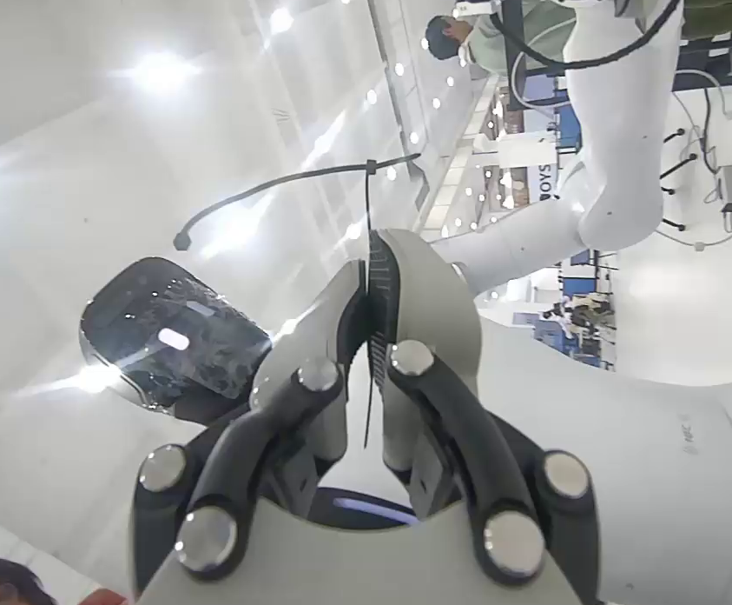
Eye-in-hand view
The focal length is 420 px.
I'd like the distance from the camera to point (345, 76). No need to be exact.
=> 548 cm from the camera.
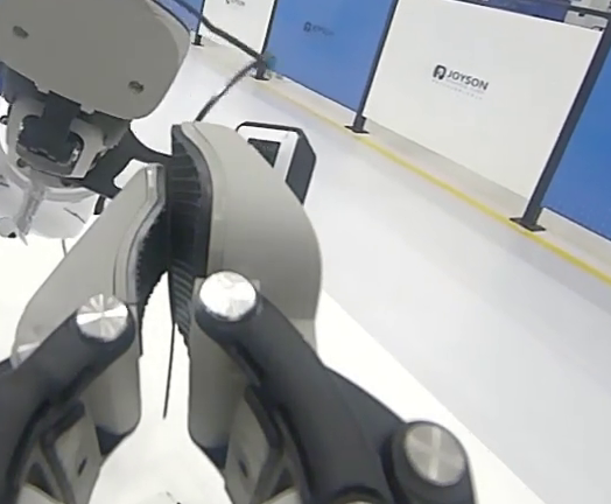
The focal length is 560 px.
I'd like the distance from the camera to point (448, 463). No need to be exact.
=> 8 cm from the camera.
